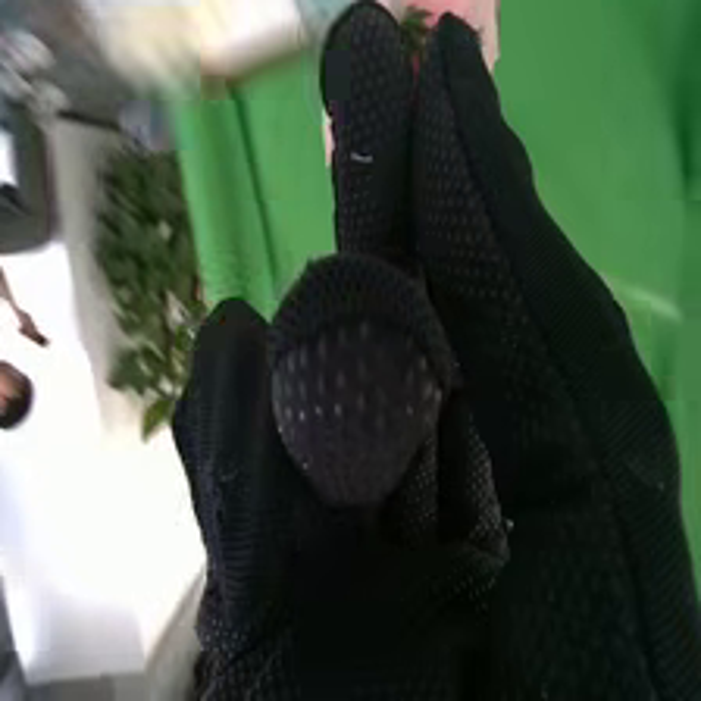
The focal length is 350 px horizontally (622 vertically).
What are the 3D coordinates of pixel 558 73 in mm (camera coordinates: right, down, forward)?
(594, -448, 1017)

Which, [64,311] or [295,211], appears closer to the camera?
[295,211]

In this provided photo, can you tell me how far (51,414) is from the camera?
2460 mm

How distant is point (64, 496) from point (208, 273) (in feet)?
6.97

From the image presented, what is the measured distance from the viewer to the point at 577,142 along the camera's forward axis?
103.8cm

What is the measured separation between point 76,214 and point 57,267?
23.9 cm

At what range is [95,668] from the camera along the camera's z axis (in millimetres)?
2653

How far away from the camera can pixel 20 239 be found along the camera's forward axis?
1.84 metres

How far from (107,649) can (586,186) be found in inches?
133.14

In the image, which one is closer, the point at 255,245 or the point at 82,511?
the point at 255,245

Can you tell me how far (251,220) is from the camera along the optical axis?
1.31 m

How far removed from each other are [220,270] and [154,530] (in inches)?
86.70

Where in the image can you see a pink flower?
(474,20)

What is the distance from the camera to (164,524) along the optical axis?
2.98 m

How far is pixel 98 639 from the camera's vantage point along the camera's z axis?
2.63m

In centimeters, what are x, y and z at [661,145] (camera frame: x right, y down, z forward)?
(88.4, -32.7, 100.6)

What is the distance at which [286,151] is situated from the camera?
1.25 m
